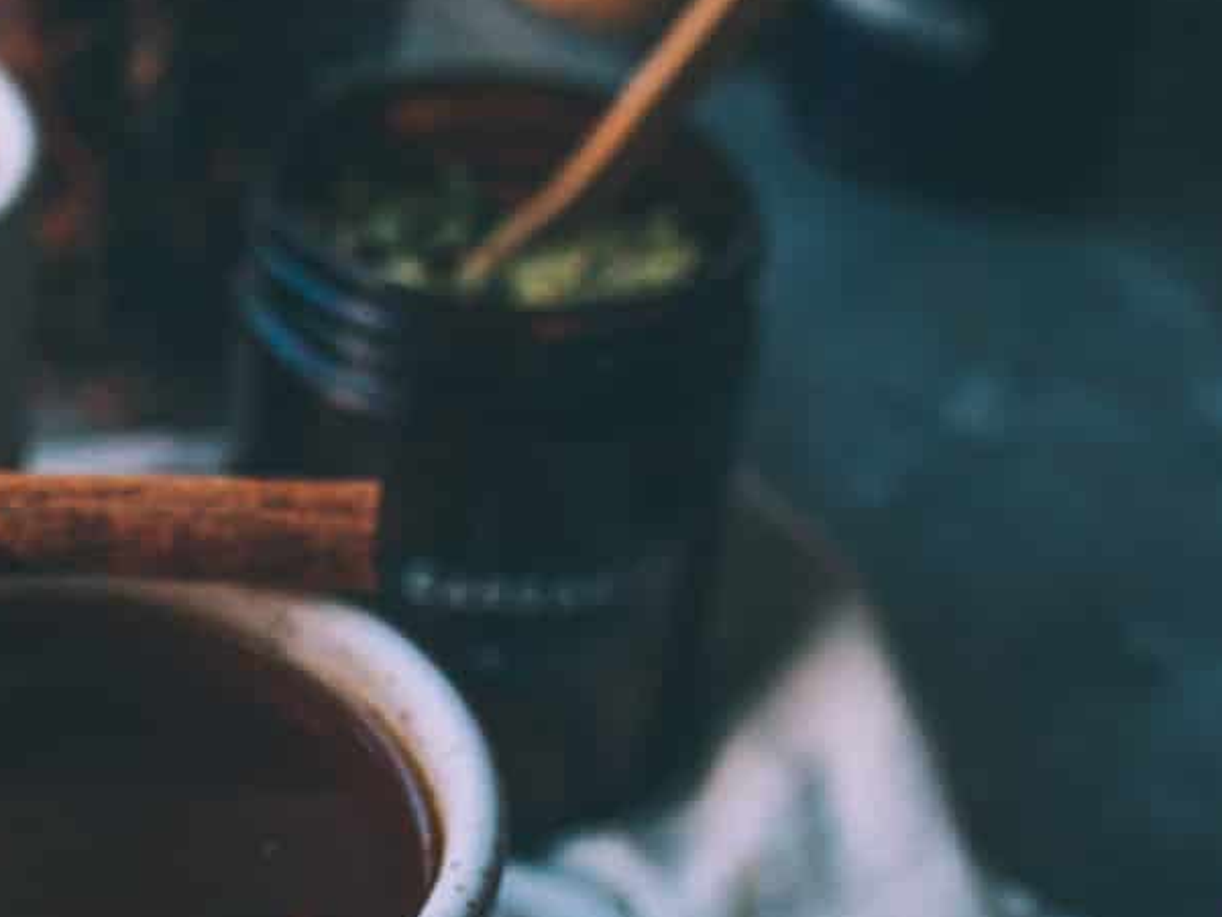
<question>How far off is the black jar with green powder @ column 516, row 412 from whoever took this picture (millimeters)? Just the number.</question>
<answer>487</answer>
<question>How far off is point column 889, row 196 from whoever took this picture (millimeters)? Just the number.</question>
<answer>692</answer>
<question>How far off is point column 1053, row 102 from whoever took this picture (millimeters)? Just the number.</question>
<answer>669</answer>
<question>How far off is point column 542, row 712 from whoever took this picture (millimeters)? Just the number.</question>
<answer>512</answer>
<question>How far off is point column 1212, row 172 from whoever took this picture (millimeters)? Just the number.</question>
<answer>704</answer>
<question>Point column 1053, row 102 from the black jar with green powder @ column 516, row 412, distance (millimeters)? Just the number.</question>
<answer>222</answer>
